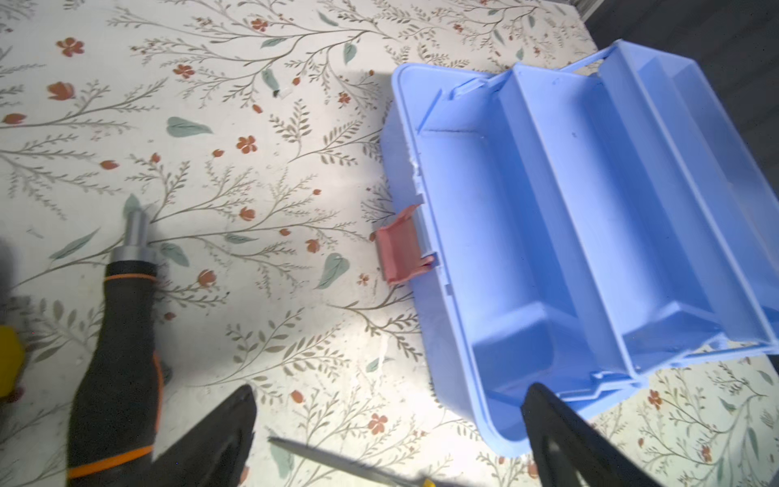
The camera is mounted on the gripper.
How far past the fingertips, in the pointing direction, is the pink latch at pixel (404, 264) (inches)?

5.1 in

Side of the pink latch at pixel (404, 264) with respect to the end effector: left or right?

Right

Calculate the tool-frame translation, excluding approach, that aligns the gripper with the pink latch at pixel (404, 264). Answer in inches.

Right: 0.5 in, then down: 1.0 in

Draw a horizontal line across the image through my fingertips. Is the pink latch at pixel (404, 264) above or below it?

Above

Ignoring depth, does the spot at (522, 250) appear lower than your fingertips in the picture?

No

